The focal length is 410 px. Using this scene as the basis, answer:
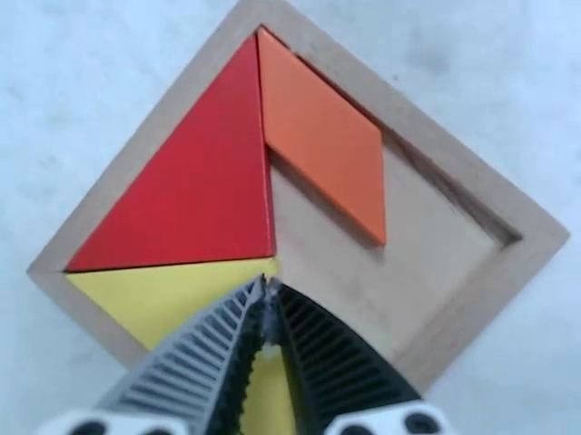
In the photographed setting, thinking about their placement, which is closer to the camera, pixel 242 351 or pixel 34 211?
pixel 242 351

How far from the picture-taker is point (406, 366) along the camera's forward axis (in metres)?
0.12

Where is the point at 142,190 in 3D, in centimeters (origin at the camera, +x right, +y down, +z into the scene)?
(-4.1, -0.6, 12.2)

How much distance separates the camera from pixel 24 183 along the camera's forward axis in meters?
0.13

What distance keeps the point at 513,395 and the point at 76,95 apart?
161 millimetres

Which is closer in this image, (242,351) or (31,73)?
(242,351)

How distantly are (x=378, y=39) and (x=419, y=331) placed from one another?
8.6 centimetres

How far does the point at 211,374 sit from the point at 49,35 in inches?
4.49

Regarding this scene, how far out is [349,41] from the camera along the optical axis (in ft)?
0.40

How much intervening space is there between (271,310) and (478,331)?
0.06 metres

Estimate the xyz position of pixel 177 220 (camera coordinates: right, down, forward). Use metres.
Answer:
(-0.030, 0.002, 0.120)

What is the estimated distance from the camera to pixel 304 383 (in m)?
0.09

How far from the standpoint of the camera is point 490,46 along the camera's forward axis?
0.386 feet

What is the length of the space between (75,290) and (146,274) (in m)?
0.02

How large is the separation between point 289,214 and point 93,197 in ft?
0.19

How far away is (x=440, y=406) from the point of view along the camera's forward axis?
0.405 ft

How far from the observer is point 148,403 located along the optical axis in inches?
3.36

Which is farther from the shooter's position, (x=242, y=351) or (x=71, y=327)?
(x=71, y=327)

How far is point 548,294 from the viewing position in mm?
120

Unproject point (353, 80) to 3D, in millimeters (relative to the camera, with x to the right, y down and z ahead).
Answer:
(20, -37, 116)

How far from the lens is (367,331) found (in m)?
0.12
